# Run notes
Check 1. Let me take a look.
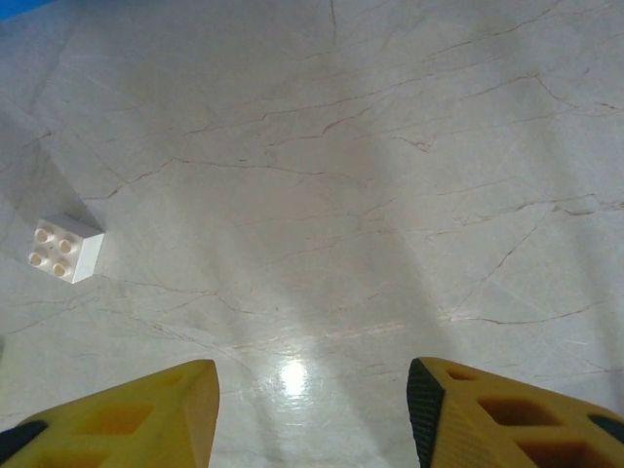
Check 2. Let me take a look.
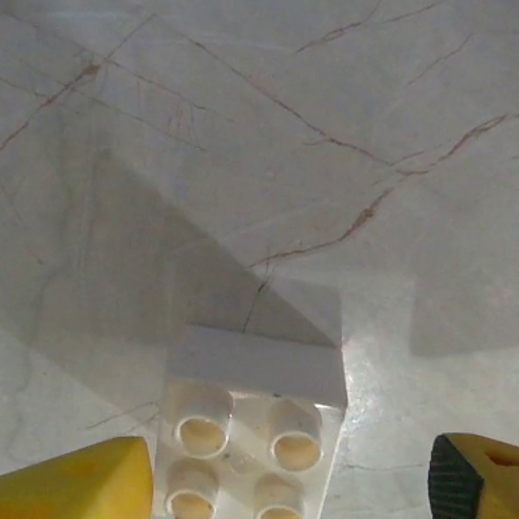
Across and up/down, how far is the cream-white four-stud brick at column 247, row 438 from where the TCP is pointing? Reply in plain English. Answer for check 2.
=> Shift it 7 millimeters left and 3 millimeters up.
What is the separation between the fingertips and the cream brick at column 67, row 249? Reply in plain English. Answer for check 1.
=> 196 millimeters in a straight line.
